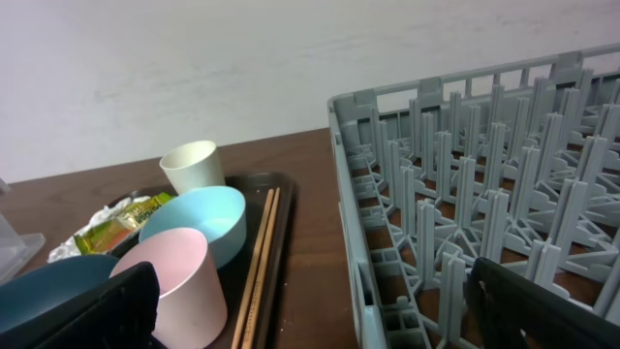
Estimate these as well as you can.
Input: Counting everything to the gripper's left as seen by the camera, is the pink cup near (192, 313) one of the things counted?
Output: yes
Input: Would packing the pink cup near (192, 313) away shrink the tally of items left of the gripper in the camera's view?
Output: yes
